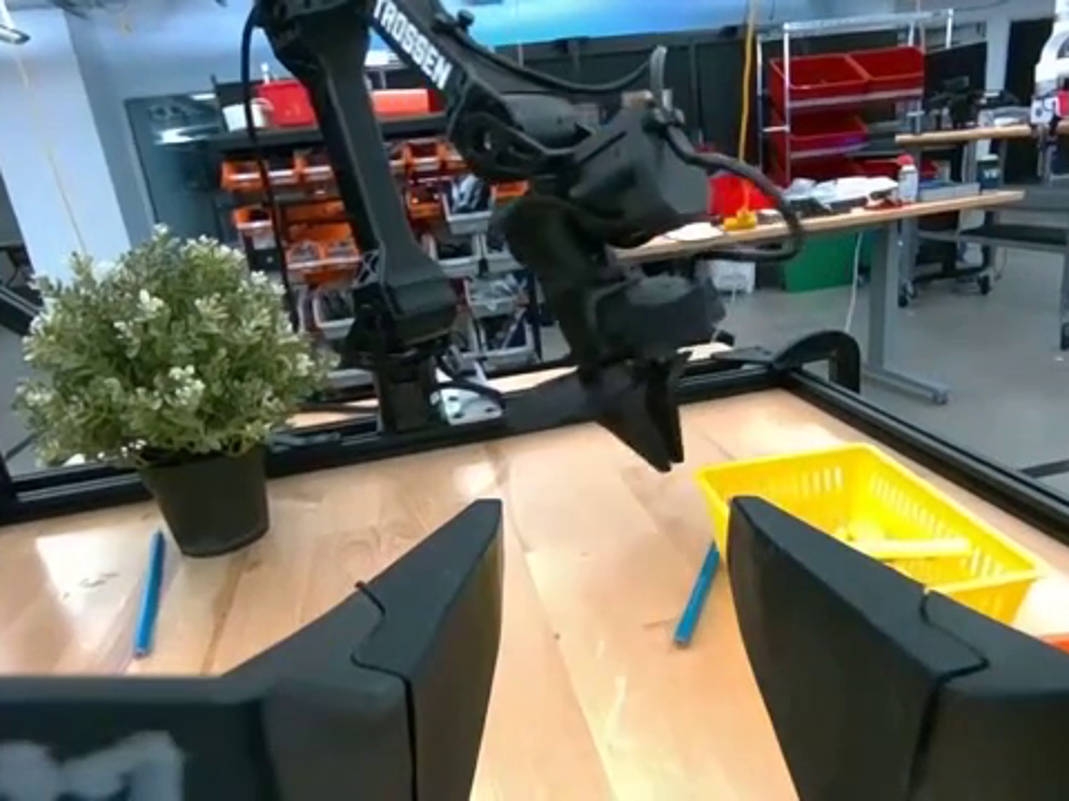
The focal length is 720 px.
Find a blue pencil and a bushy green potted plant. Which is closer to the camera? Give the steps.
Blue pencil: at (157, 541), depth ≈ 53.8 cm
Bushy green potted plant: at (177, 368), depth ≈ 43.8 cm
Compare the depths: 43.8 < 53.8
Closer: bushy green potted plant
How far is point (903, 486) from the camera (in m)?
0.41
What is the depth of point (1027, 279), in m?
4.48
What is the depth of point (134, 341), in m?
0.44
